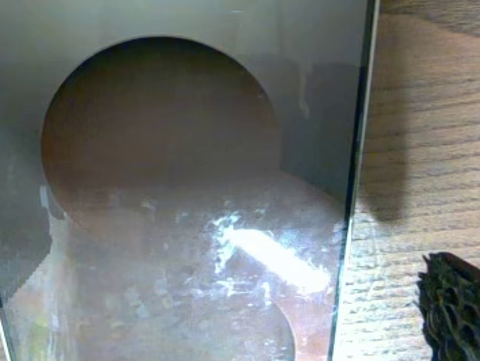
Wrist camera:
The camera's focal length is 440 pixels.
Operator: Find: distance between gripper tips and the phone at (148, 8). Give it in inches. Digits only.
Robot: 2.3
